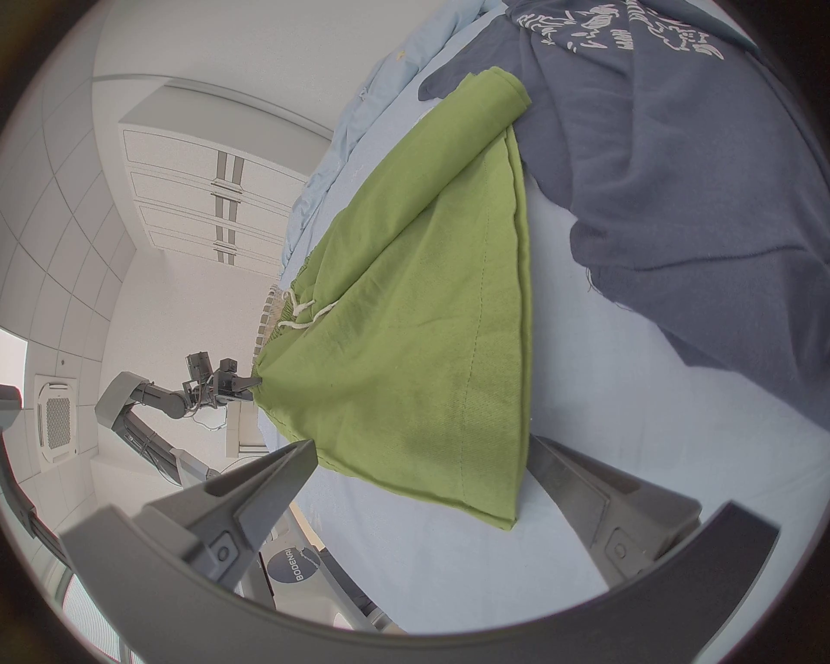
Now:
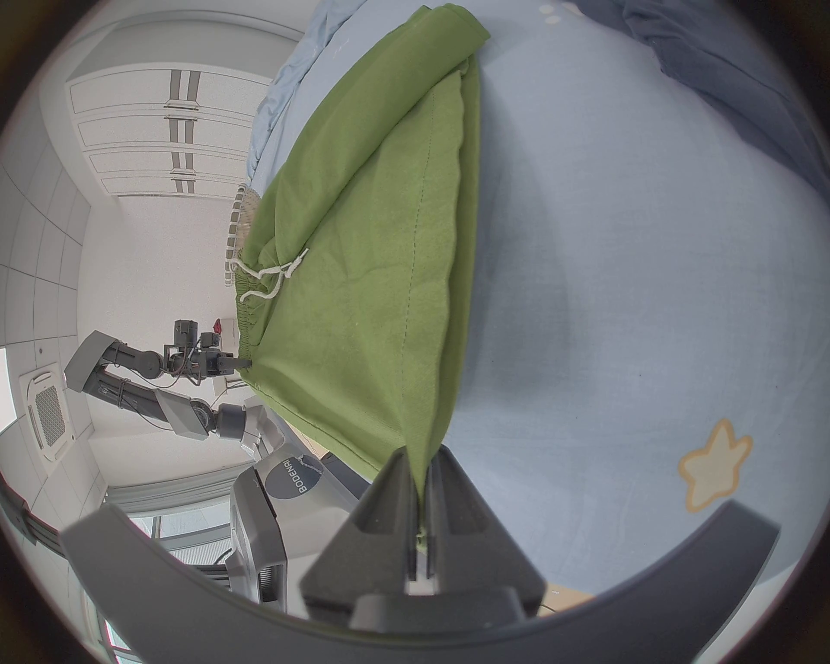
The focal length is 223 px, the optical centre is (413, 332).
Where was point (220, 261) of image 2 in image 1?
[250, 331]
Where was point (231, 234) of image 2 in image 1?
[260, 334]
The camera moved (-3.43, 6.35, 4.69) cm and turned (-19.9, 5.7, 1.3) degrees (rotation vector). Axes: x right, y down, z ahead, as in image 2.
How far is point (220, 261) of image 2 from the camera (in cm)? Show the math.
Same point in image 1: (250, 331)
Lens distortion: too large to triangulate
Depth by eye ≈ 200.6 cm
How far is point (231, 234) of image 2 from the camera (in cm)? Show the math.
Same point in image 1: (260, 334)
Lens distortion: too large to triangulate
Depth by eye ≈ 36.8 cm
